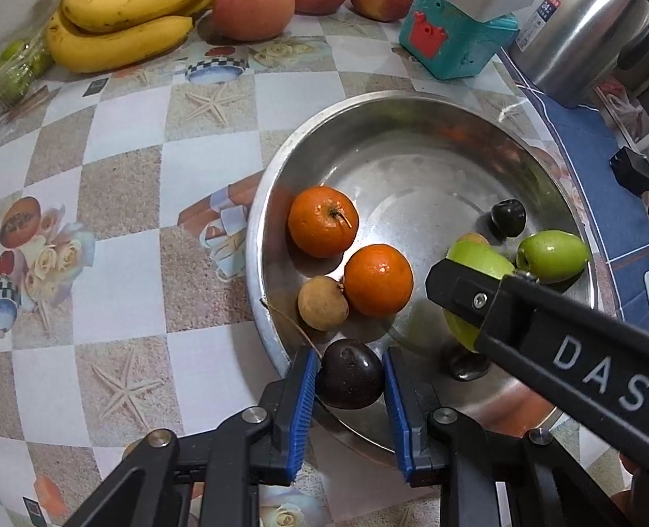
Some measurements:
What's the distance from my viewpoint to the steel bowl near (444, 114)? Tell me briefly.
Measured from the camera, the steel bowl near (444, 114) is 19.2 centimetres away.
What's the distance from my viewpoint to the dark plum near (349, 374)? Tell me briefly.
Measured from the camera, the dark plum near (349, 374) is 10.5 centimetres away.
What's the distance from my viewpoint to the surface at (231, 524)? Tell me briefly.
Measured from the camera, the surface at (231, 524) is 4.1 centimetres away.
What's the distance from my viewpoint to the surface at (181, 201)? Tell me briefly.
Measured from the camera, the surface at (181, 201) is 17.2 centimetres away.
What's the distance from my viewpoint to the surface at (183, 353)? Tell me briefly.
Measured from the camera, the surface at (183, 353) is 15.0 centimetres away.
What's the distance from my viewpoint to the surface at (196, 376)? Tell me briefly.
Measured from the camera, the surface at (196, 376) is 14.8 centimetres away.
